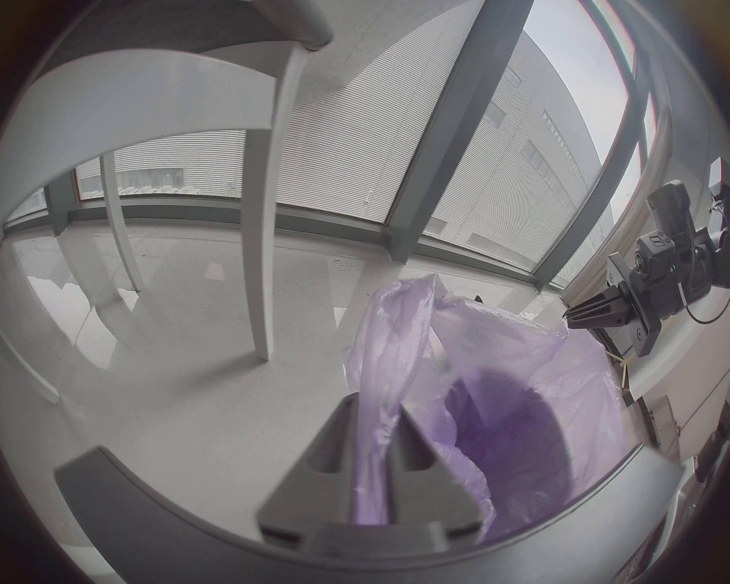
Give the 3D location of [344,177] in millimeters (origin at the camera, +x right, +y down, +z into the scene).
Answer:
(-81, -404, 631)

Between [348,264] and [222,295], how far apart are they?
381mm

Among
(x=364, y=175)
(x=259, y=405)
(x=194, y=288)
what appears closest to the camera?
(x=259, y=405)

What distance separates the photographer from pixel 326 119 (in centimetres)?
47.2

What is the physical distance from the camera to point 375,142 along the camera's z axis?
0.556 metres

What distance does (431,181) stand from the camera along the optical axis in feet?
1.745

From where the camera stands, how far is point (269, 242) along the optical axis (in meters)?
0.190

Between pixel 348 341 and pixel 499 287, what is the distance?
0.969m

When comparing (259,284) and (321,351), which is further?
(321,351)

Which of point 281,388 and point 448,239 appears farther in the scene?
point 448,239

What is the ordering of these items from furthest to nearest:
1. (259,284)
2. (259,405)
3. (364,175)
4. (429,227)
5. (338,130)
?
(429,227)
(364,175)
(338,130)
(259,405)
(259,284)

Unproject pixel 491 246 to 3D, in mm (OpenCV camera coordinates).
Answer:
(734, -270, 1029)

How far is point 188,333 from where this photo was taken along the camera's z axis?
0.298 metres

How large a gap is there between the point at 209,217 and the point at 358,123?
57.6cm

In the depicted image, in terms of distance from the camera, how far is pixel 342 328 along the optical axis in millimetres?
450

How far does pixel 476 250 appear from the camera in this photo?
1030 millimetres

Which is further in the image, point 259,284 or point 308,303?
point 308,303

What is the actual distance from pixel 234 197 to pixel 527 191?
134.5 centimetres

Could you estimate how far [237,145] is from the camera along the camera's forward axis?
1.494 feet

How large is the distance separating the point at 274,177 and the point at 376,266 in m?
0.552

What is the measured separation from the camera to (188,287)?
0.361 metres

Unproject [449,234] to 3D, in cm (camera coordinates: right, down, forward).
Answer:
(40.9, -28.6, 91.3)

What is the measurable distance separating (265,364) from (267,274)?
20.8 cm
